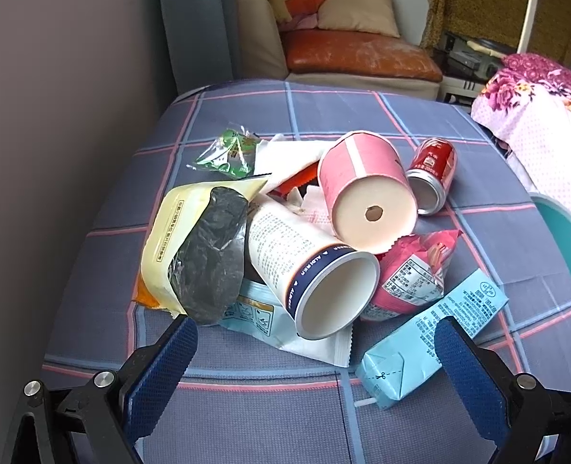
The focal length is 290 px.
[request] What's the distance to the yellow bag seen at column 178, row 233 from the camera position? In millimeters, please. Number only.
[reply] 183
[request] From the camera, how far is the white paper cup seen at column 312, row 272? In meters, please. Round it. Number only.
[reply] 0.14
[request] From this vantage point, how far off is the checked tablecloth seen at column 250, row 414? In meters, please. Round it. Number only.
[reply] 0.18
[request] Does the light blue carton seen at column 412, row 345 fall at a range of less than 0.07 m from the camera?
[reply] No.
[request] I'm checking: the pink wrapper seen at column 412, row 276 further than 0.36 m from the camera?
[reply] No.
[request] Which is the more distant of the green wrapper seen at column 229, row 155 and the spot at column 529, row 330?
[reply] green wrapper seen at column 229, row 155
